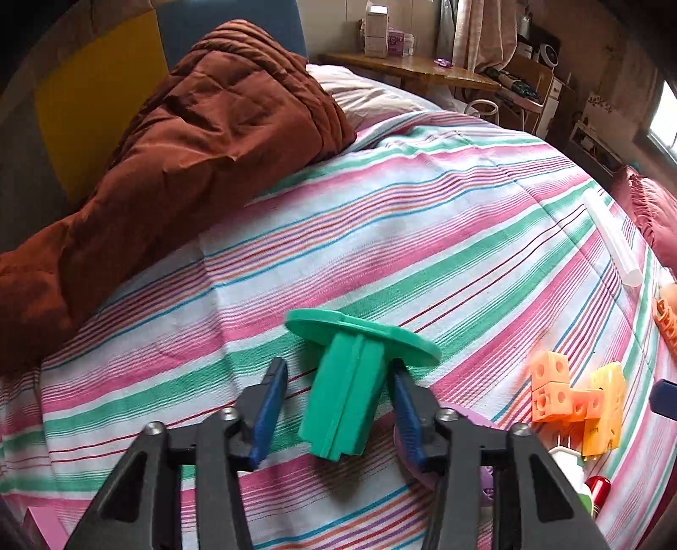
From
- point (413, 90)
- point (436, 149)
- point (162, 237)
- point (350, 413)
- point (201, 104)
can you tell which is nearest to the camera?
point (350, 413)

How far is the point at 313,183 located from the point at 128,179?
0.500 feet

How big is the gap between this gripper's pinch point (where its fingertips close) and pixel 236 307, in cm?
6.7

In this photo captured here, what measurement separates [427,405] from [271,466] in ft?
0.262

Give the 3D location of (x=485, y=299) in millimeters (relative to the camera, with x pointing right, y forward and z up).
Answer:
(99, 152, -2)

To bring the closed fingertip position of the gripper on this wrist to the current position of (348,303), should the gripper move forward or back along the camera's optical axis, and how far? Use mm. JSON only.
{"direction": "forward", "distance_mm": 19}

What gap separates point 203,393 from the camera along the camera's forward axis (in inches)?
4.75

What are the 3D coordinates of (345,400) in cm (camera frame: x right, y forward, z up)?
(0.3, 9.4, -4.0)

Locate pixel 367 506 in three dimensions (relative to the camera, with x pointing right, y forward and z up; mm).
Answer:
(15, 94, -101)

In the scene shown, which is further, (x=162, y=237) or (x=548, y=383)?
(x=162, y=237)

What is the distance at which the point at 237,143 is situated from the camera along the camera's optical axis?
171 mm

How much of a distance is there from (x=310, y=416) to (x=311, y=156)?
21.4cm

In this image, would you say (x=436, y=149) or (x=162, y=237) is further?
(x=436, y=149)

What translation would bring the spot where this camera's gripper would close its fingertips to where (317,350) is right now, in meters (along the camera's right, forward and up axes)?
(-0.010, 0.005, 0.006)

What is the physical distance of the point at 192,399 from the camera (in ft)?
0.389

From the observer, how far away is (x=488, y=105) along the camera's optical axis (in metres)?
0.580

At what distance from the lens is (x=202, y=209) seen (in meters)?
0.166

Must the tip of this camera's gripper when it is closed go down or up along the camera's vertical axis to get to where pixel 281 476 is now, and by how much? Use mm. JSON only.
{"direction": "down", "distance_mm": 52}

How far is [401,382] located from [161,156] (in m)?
0.208

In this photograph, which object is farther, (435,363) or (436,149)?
(436,149)

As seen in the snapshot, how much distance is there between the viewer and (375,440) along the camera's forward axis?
4.41 inches

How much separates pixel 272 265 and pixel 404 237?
92 mm

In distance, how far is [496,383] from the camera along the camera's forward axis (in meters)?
0.124

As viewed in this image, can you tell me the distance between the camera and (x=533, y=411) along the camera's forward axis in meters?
0.111

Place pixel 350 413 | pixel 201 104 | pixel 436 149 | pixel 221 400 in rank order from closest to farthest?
pixel 350 413 < pixel 221 400 < pixel 201 104 < pixel 436 149

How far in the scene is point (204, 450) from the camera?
58 mm

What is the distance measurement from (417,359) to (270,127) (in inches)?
7.99
